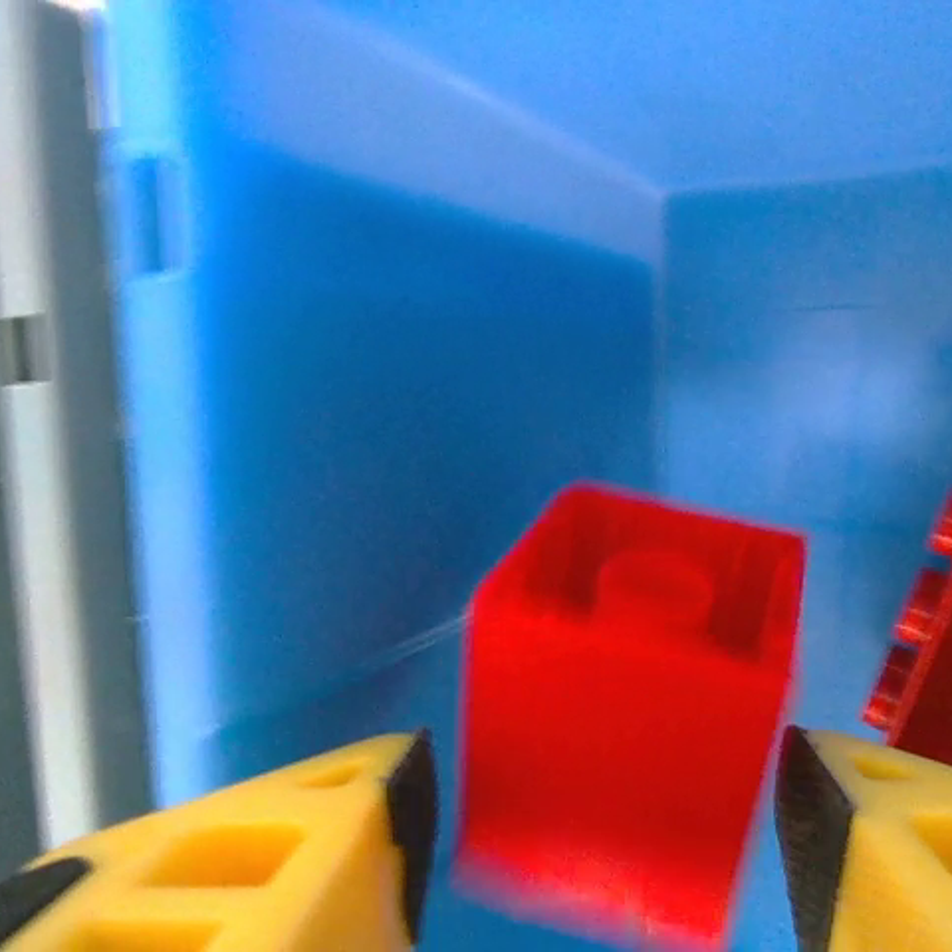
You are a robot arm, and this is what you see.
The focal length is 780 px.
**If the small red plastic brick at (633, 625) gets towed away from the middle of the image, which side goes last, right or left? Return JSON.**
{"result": "left"}

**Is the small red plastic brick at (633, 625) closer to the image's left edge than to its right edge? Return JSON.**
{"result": "no"}

